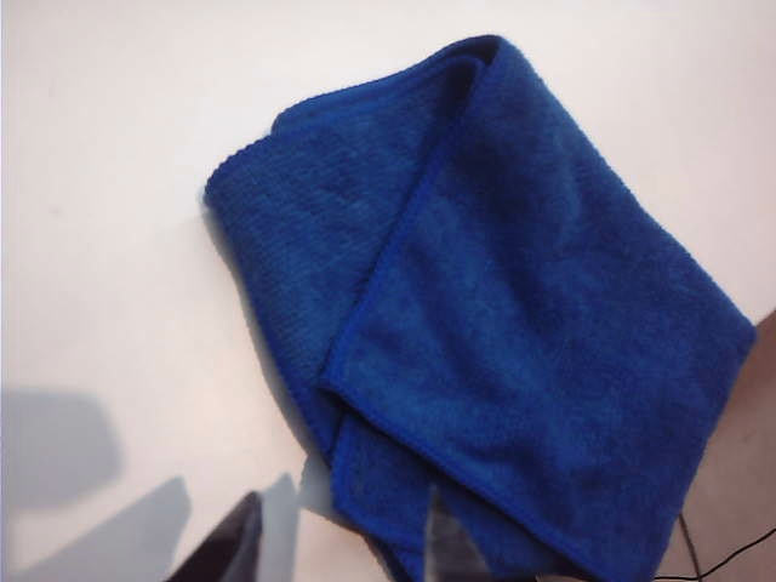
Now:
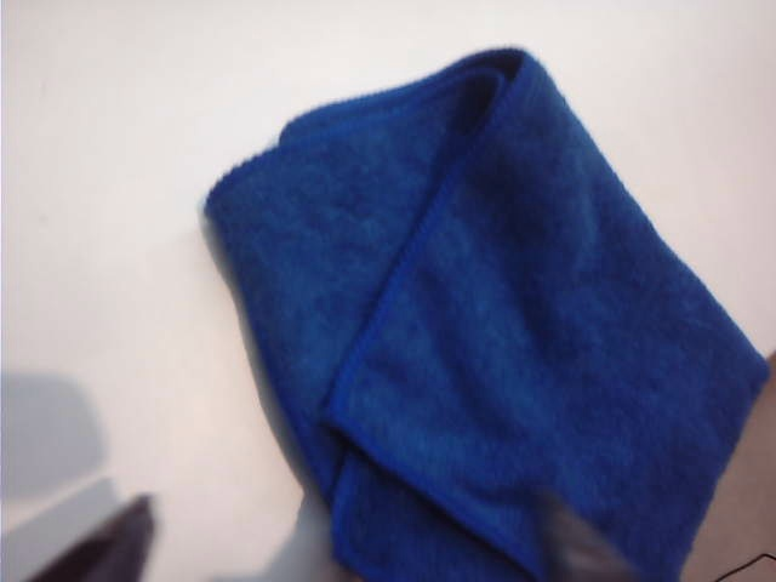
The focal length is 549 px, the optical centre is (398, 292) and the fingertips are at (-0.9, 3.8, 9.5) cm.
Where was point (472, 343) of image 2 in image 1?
[461, 314]
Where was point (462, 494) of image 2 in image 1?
[455, 451]
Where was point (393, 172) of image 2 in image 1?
[381, 157]
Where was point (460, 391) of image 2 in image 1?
[451, 358]
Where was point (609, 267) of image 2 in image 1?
[593, 239]
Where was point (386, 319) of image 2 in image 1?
[378, 293]
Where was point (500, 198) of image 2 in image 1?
[484, 178]
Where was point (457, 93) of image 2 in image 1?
[440, 82]
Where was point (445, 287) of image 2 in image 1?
[434, 263]
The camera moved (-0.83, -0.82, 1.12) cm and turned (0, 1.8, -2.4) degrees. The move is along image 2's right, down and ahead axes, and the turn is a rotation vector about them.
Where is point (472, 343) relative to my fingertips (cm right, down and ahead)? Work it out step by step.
In image 1: (461, 314)
Lens distortion: small
Without the rotation = (461, 314) rotated by (0, -1.8, 2.4) degrees = (443, 316)
Parallax in x = 443 - 472 = -29 px
Pixels from centre = 443 - 398 = 45 px
Depth = (focal length * move right - pixels from centre * move ahead) / parallax = (549 * (-0.83) - 45 * 1.12) / (-29) = (-455.67 - 50.4) / (-29) = -506.07 / (-29) = 17.5 cm
Right of the camera = (x - centre x) * depth / focal length = (472 - 398) * 17.5 / 549 = 2.4 cm
Down from the camera = (y - centre y) * depth / focal length = (343 - 292) * 17.5 / 549 = 1.6 cm
From the fingertips = (right, down, depth) - fingertips = (2.4, 1.6, 17.5) - (-0.9, 3.8, 9.5) = (3.3, -2.2, 8.0) cm
Between the fingers? no
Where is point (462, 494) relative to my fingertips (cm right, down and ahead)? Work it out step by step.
In image 1: (455, 451)
Lens distortion: small
Without the rotation = (455, 451) rotated by (0, -1.8, 2.4) degrees = (431, 452)
Parallax in y = 452 - 494 = -42 px
Pixels from centre = 452 - 292 = 160 px
Depth = (focal length * move down - pixels from centre * move ahead) / parallax = (549 * (-0.82) - 160 * 1.12) / (-42) = (-450.18 - 179.2) / (-42) = -629.38 / (-42) = 15.0 cm
Right of the camera = (x - centre x) * depth / focal length = (462 - 398) * 15.0 / 549 = 1.7 cm
Down from the camera = (y - centre y) * depth / focal length = (494 - 292) * 15.0 / 549 = 5.5 cm
From the fingertips = (right, down, depth) - fingertips = (1.7, 5.5, 15.0) - (-0.9, 3.8, 9.5) = (2.6, 1.7, 5.5) cm
Between the fingers? no
